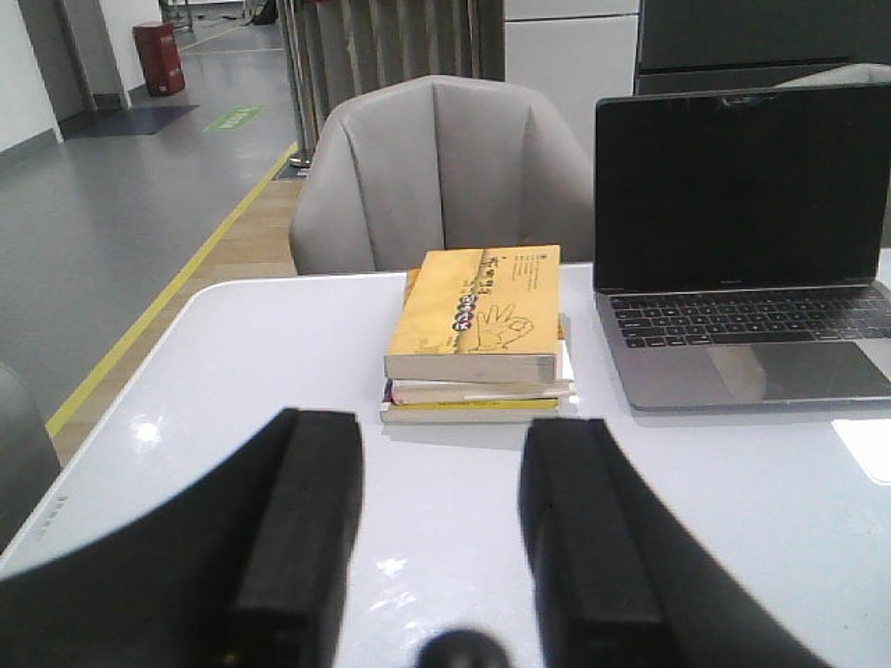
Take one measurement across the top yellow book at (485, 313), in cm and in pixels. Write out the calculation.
Actual size ≈ 14.3 cm
Endpoints: (403, 313), (557, 313)
Apparent size = 557 − 403 = 154 px
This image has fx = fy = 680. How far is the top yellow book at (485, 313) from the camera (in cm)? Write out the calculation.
Depth = focal length × actual size ÷ apparent size = 680 × 14.3 ÷ 154 = 63.1 cm
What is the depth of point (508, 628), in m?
0.418
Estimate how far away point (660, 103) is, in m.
0.693
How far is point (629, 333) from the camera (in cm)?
68.2
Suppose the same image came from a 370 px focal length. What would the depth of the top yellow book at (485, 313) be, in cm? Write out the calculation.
Depth = focal length × actual size ÷ apparent size = 370 × 14.3 ÷ 154 = 34.4 cm
